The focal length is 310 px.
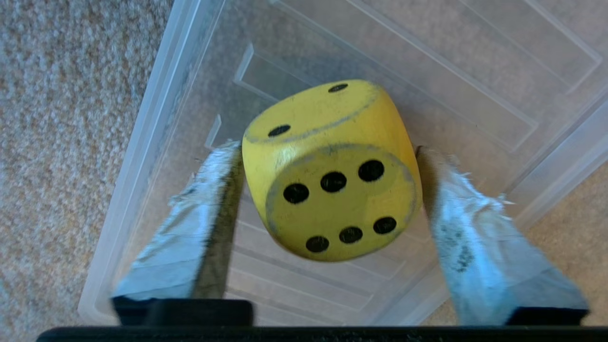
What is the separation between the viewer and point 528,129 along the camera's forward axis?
150mm

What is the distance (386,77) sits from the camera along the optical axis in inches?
5.25

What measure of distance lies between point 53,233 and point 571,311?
0.723ft

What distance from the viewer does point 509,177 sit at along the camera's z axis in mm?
164

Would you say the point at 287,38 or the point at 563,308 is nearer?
the point at 563,308

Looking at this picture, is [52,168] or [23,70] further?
[52,168]

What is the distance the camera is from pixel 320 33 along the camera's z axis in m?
0.123

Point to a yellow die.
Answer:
(333, 190)

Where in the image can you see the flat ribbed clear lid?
(427, 71)

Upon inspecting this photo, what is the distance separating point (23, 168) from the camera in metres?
0.148

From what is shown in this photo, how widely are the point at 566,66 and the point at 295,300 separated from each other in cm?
19.0

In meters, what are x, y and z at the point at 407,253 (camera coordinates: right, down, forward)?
(0.061, 0.049, 0.184)

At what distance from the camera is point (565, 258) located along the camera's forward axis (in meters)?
0.200

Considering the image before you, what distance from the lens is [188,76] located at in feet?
0.422

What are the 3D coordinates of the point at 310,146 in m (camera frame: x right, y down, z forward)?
(0.001, -0.007, 0.083)

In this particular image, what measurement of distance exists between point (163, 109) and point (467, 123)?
0.141 meters

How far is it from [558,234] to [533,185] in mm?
49

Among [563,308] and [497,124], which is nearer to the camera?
[563,308]

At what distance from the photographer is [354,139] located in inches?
3.24
